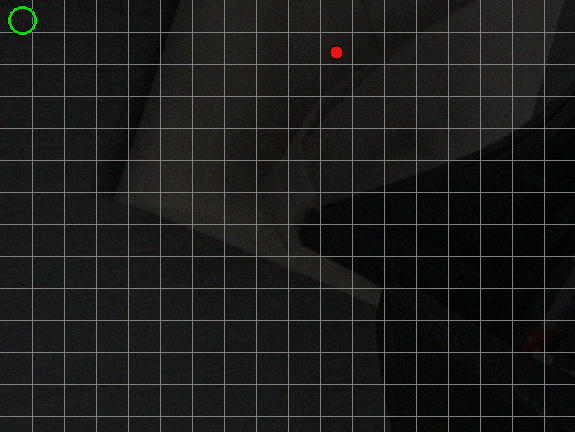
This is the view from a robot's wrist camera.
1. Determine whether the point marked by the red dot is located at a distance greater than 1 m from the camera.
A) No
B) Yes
A
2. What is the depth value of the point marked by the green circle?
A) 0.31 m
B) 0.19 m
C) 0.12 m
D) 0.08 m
A
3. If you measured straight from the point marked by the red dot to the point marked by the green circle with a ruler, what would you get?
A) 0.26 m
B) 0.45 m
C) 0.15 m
C
